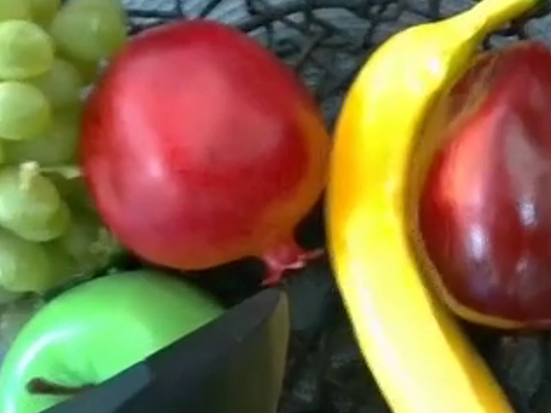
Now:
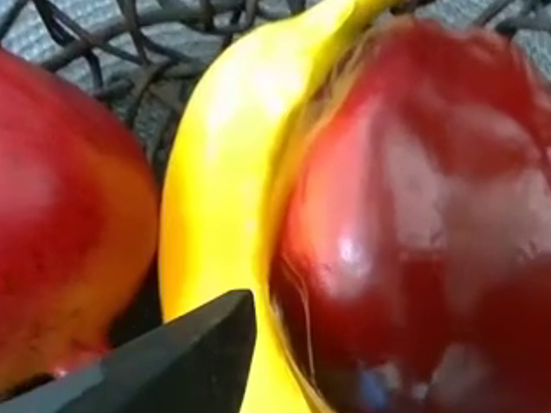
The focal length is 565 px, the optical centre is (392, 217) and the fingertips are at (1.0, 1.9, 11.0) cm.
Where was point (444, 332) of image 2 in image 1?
[530, 259]
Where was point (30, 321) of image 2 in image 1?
[264, 221]
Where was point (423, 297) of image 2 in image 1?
[520, 237]
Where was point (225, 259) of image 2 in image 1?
[382, 195]
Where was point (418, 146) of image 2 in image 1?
[525, 135]
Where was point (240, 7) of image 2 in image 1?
[393, 1]
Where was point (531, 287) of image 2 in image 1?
out of view
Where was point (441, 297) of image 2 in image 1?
[531, 237]
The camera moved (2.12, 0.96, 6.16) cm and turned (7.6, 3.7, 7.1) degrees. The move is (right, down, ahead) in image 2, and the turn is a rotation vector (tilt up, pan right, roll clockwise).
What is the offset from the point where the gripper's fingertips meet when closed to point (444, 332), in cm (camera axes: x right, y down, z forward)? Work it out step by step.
Same point in image 1: (530, 259)
Lens distortion: small
With the camera's turn undone = (530, 259) rotated by (-7.6, -3.7, -7.1) degrees = (503, 319)
Disparity in x = 503 - 444 = 59 px
Pixels from centre = 503 - 392 = 111 px
Depth = (focal length * move right - pixels from centre * move ahead) / disparity = (565 * 2.12 - 111 * 6.16) / 59 = (1197.8 - 683.76) / 59 = 514.04 / 59 = 8.7 cm
Right of the camera = (x - centre x) * depth / focal length = (444 - 392) * 8.7 / 565 = 0.8 cm
Down from the camera = (y - centre y) * depth / focal length = (332 - 217) * 8.7 / 565 = 1.8 cm
From the fingertips = (right, down, depth) - fingertips = (0.8, 1.8, 8.7) - (1.0, 1.9, 11.0) = (-0.2, -0.1, -2.3) cm
Between the fingers? yes
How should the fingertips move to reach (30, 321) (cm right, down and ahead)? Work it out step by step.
Same point in image 1: (264, 221)
Lens distortion: small
With the camera's turn undone = (264, 221) rotated by (-7.6, -3.7, -7.1) degrees = (230, 316)
Disparity in x = 230 - 30 = 200 px
Pixels from centre = 230 - 392 = -162 px
Depth = (focal length * move right - pixels from centre * move ahead) / disparity = (565 * 2.12 - (-162) * 6.16) / 200 = (1197.8 - (-997.92)) / 200 = 2195.72 / 200 = 11.0 cm
Right of the camera = (x - centre x) * depth / focal length = (30 - 392) * 11.0 / 565 = -7.0 cm
Down from the camera = (y - centre y) * depth / focal length = (321 - 217) * 11.0 / 565 = 2.0 cm
From the fingertips = (right, down, depth) - fingertips = (-7.0, 2.0, 11.0) - (1.0, 1.9, 11.0) = (-8.0, 0.1, 0.0) cm
Between the fingers? no
